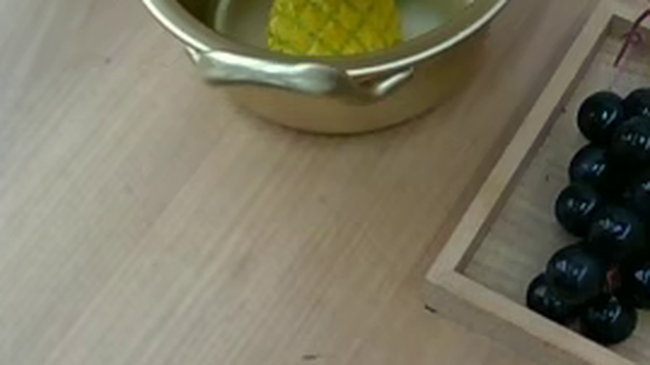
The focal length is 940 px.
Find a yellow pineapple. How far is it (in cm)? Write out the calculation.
Location: (332, 8)
Opposite edges: (274, 8), (395, 8)
Span in the image = 395 - 274 = 121 px
Real span ≈ 4.9 cm
Depth = focal length · real span / span in the image = 940 · 4.9 / 121 = 38.1 cm
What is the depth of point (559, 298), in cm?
33.6
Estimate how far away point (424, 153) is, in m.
0.41
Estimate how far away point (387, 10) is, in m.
0.39
